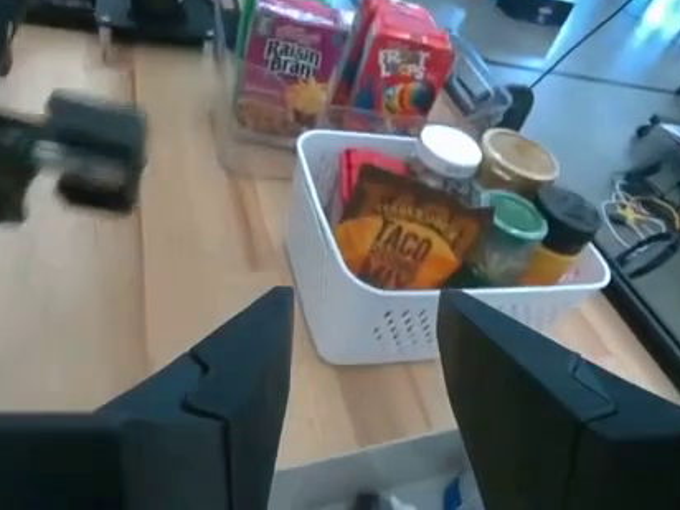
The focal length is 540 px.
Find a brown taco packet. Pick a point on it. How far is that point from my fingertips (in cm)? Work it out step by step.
Where the fingertips would meet: pixel (377, 307), depth ≈ 10.9 cm
Brown taco packet: pixel (408, 230), depth ≈ 31.6 cm
Ahead = object depth - fingertip depth = 31.6 - 10.9 = 20.7 cm
Right of the fingertips ≈ 3.8 cm
Down from the fingertips ≈ -1.0 cm
Straight-line distance = √(ahead² + right² + down²) = √(20.7² + 3.8² + (-1.0)²) = 21.1 cm
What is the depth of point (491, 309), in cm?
9.3
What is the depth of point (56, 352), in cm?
29.6
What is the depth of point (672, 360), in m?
0.419
